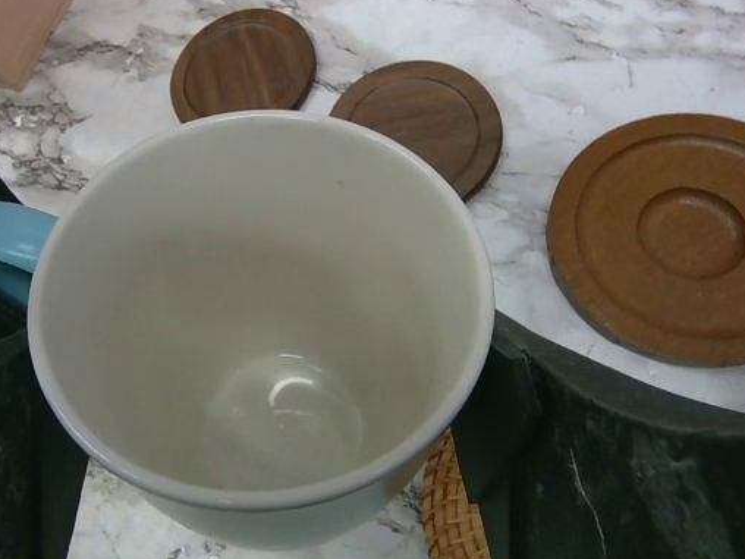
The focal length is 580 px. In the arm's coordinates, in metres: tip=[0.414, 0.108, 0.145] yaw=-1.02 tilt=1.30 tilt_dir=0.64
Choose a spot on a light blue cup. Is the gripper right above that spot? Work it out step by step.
Light blue cup: pixel (260, 300)
Going straight down, the gripper lands at: (284, 307)
Gap right in the image ≈ -0.007 m
Gap up in the image ≈ 0.002 m
Image right, in the arm's axes = (cos(yaw), sin(yaw)) = (cos(-1.02), sin(-1.02)) = (0.523, -0.852)
Image up, in the arm's axes = (-sin(yaw), cos(yaw)) = (0.852, 0.523)
Move = gap right × image right + gap up × image up = -0.007 × (0.523, -0.852) + 0.002 × (0.852, 0.523) = (-0.002, 0.007) m
Target = tip + move = (0.414, 0.108) + (-0.002, 0.007) = (0.412, 0.115) m
Distance to move = √((-0.002)² + 0.007²) = 0.007 m
Lined up (within 0.02 m)? 0.007 < 0.02, so yes
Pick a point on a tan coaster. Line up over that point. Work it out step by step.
Tan coaster: pixel (657, 214)
Going straight down, the gripper lands at: (284, 307)
Gap right in the image ≈ 0.131 m
Gap up in the image ≈ 0.058 m
Image right, in the arm's axes = (cos(yaw), sin(yaw)) = (cos(-1.02), sin(-1.02)) = (0.523, -0.852)
Image up, in the arm's axes = (-sin(yaw), cos(yaw)) = (0.852, 0.523)
Move = gap right × image right + gap up × image up = 0.131 × (0.523, -0.852) + 0.058 × (0.852, 0.523) = (0.118, -0.081) m
Target = tip + move = (0.414, 0.108) + (0.118, -0.081) = (0.532, 0.027) m
Distance to move = √(0.118² + (-0.081)²) = 0.143 m
Already lined up (within 0.02 m)? 0.143 ≥ 0.02, so no
